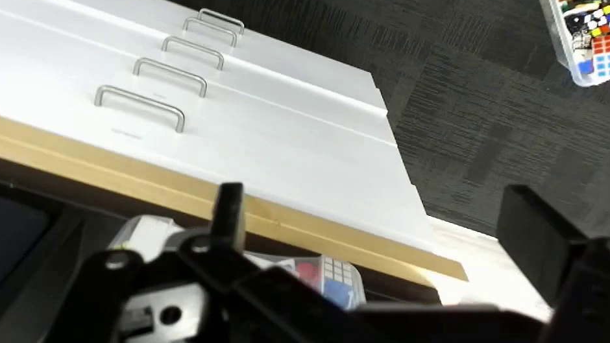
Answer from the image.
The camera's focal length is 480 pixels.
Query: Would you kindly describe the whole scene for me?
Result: The view is tilted and shows a white cabinet or set of drawers with metal handles and a wood-coloured edge, standing by a dark patterned carpet. Clear containers with colourful items are partly visible at the upper right and near the bottom. Dark gripper parts fill much of the lower edge of the photo.
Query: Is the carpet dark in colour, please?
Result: Yes, it is dark.
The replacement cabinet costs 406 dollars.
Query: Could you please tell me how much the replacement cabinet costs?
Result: The replacement cabinet costs 406 dollars.
Query: Give me the depth of the surface at (391, 291).
Result: 503 mm
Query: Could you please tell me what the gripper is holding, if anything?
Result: The gripper does not appear to be holding anything.
Query: Which one is closer up, the surface at (598, 330) or the spot at pixel (126, 162)?
Result: The surface at (598, 330)
